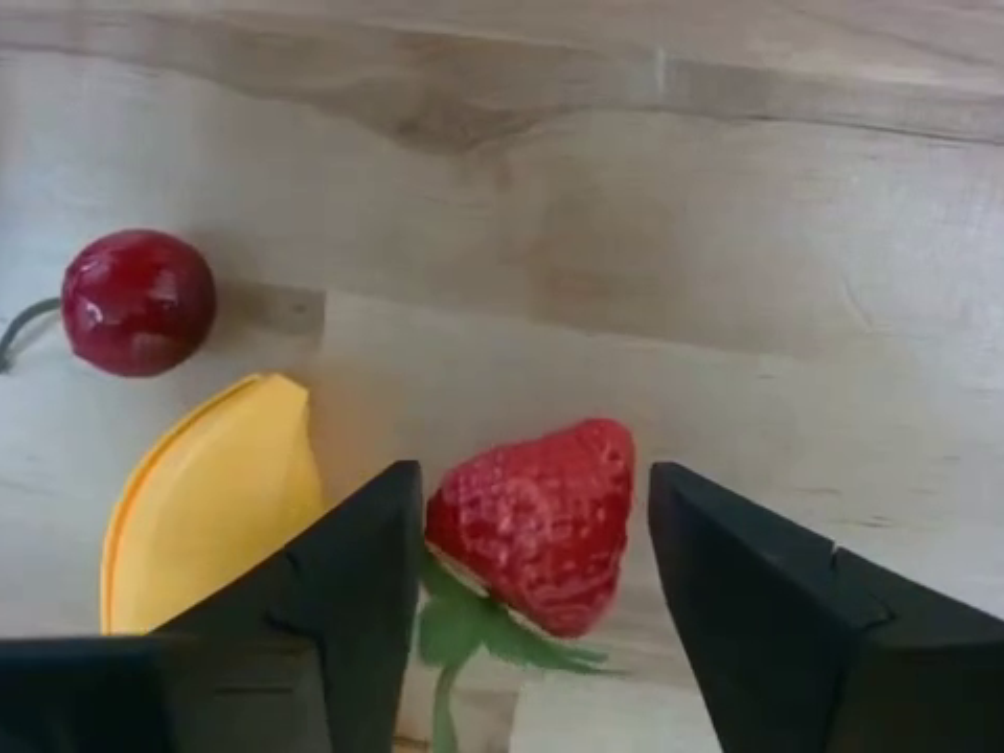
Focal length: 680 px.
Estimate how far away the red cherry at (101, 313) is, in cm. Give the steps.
Real size: about 2.1 cm
Edge pixels: (100, 366), (104, 236)
Size in pixels = sqrt((104 - 100)^2 + (366 - 236)^2) = 130 px
Depth = focal length * real size / size in pixels = 680 * 2.1 / 130 = 11.0 cm
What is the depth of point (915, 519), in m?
0.117
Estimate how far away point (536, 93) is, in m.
0.114
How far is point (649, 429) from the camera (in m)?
0.121
